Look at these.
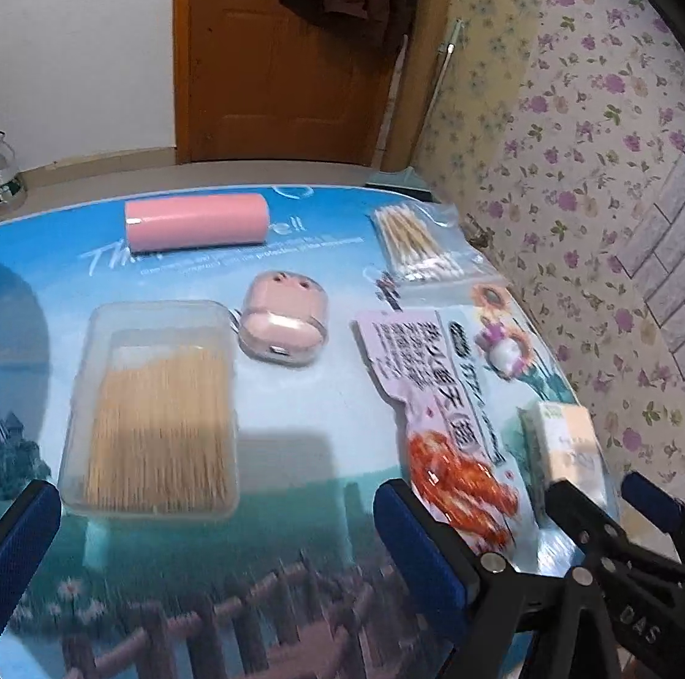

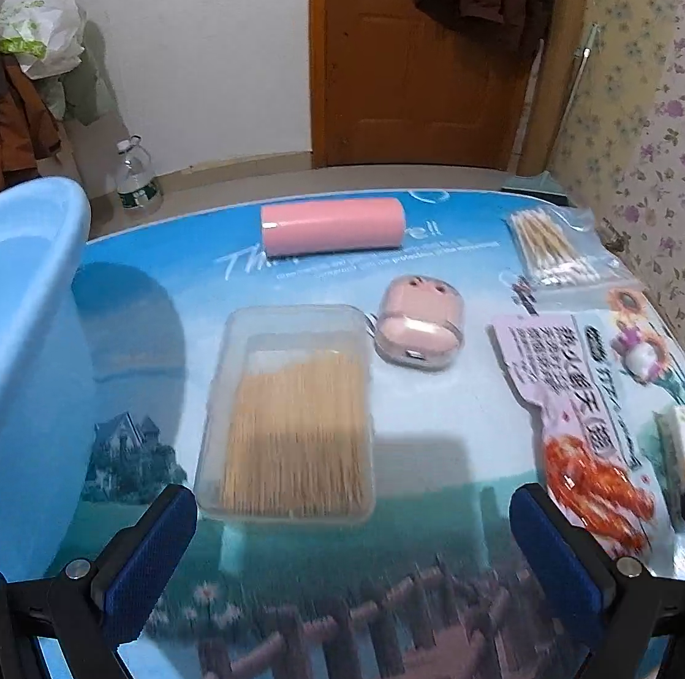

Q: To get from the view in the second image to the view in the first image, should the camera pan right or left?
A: right
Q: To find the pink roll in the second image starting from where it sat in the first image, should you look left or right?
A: right
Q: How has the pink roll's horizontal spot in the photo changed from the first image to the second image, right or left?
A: right
